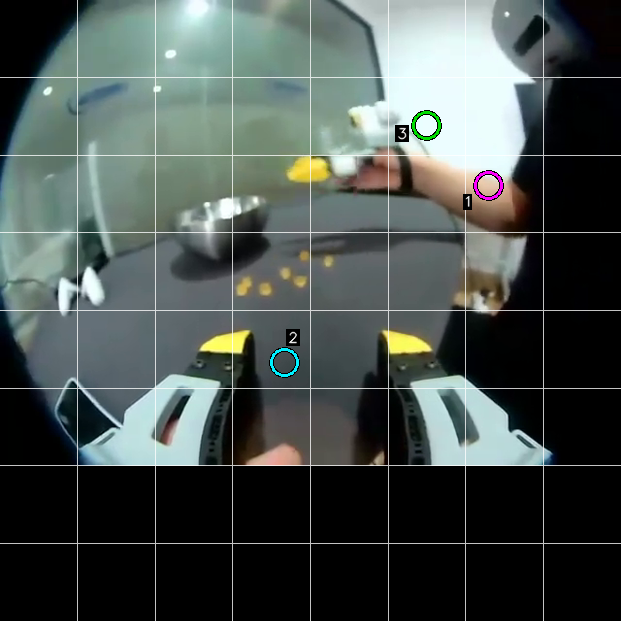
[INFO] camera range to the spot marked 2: 149 mm.
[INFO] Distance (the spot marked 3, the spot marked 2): 1718 mm.
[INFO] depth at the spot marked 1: 250 mm.
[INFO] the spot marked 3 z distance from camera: 1267 mm.
